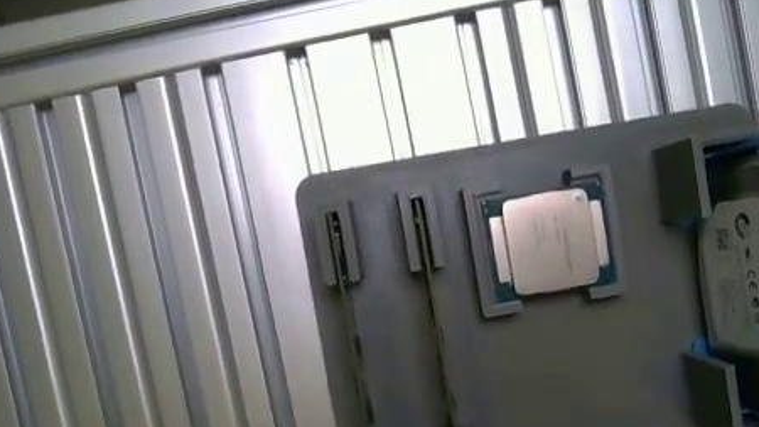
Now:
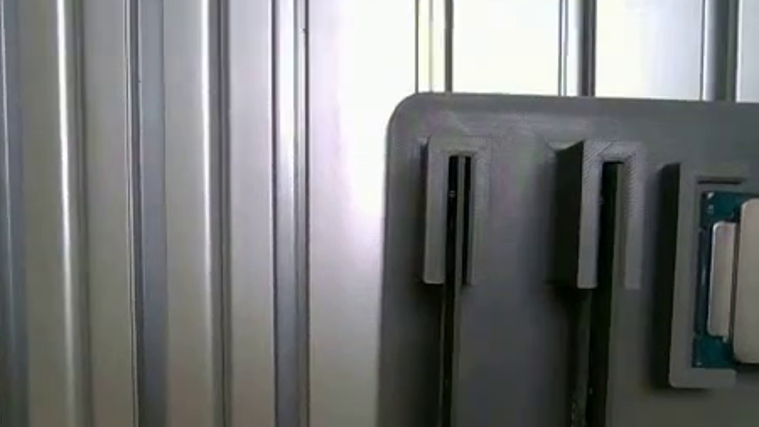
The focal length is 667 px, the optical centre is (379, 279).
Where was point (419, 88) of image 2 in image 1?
[311, 171]
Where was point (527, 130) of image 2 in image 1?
[375, 185]
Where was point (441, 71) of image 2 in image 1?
[322, 158]
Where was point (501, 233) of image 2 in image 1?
[374, 248]
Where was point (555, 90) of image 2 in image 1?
[389, 155]
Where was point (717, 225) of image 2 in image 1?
[491, 219]
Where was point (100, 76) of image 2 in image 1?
[123, 204]
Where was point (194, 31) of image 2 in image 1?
[172, 166]
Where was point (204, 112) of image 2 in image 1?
[188, 212]
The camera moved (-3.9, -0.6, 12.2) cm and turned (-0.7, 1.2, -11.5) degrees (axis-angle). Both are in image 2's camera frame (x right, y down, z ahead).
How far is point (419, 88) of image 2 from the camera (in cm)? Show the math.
In image 1: (311, 171)
Lens distortion: small
With the camera's turn undone = (311, 171) rotated by (0.7, -1.2, 11.5) degrees = (321, 150)
Parallax in x = 321 - 419 = -98 px
Pixels from centre = 321 - 379 = -58 px
Depth = (focal length × move right - pixels from centre × move ahead) / parallax = (667 × (-3.9) - (-58) × 12.2) / (-98) = (-2601.3 - (-707.6)) / (-98) = -1893.7 / (-98) = 19.3 cm
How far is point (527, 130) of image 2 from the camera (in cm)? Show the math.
In image 1: (375, 185)
Lens distortion: small
With the camera's turn undone = (375, 185) rotated by (0.7, -1.2, 11.5) degrees = (381, 176)
Parallax in x = 381 - 527 = -146 px
Pixels from centre = 381 - 379 = 2 px
Depth = (focal length × move right - pixels from centre × move ahead) / parallax = (667 × (-3.9) - 2 × 12.2) / (-146) = (-2601.3 - 24.4) / (-146) = -2625.7 / (-146) = 18.0 cm
